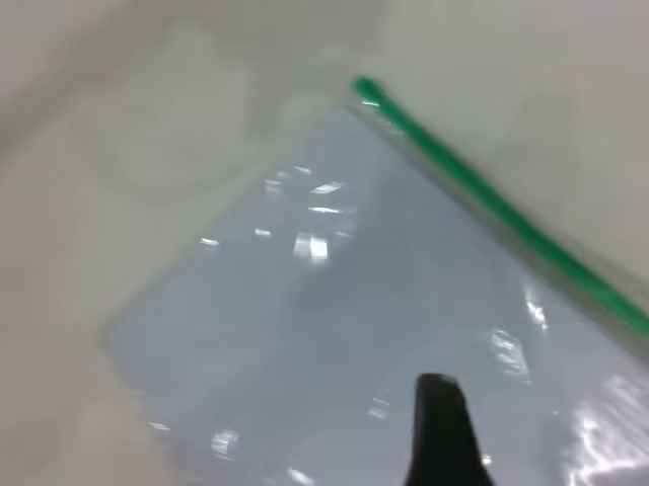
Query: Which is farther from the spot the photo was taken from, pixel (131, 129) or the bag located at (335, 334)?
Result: pixel (131, 129)
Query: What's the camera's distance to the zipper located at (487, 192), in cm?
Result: 32.8 cm
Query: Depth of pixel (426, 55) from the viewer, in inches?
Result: 14.5 in
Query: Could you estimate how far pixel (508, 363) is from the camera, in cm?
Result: 29.9 cm
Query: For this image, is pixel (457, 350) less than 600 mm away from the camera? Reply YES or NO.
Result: YES
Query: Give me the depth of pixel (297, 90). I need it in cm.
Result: 40.0 cm
